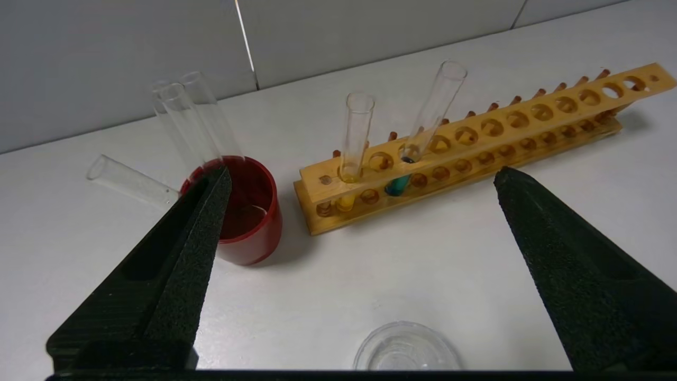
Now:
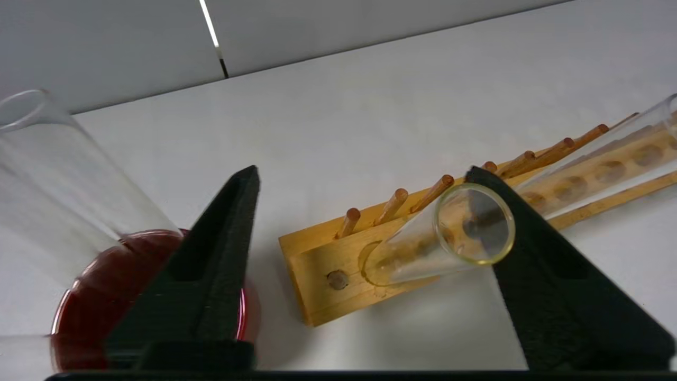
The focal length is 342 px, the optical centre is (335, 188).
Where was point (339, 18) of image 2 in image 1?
[334, 47]
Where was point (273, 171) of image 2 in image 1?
[290, 146]
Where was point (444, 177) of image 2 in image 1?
[391, 133]
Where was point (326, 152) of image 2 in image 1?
[326, 134]
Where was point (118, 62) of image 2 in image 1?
[194, 77]
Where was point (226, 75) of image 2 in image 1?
[258, 88]
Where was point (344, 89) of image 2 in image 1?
[339, 94]
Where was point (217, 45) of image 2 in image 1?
[255, 66]
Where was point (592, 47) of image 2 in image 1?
[520, 63]
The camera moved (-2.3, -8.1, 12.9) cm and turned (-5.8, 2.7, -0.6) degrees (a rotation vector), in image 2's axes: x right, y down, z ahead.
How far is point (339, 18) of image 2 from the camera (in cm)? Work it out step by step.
Same point in image 1: (334, 47)
Lens distortion: small
Corrected for the turn = (334, 47) rotated by (5.8, -2.7, 0.6) degrees = (319, 4)
Shift in x = 319 - 339 = -20 px
Pixels from centre = 319 - 335 = -16 px
Depth = (focal length * move right - pixels from centre * move ahead) / shift = (342 * (-2.3) - (-16) * 12.9) / (-20) = (-786.6 - (-206.4)) / (-20) = -580.2 / (-20) = 29.0 cm
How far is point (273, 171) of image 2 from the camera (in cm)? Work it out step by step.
Same point in image 1: (290, 146)
Lens distortion: small
Corrected for the turn = (290, 146) rotated by (5.8, -2.7, 0.6) degrees = (273, 109)
Shift in y = 109 - 171 = -62 px
Pixels from centre = 109 - 188 = -79 px
Depth = (focal length * move down - pixels from centre * move ahead) / shift = (342 * (-8.1) - (-79) * 12.9) / (-62) = (-2770.2 - (-1019.1)) / (-62) = -1751.1 / (-62) = 28.2 cm
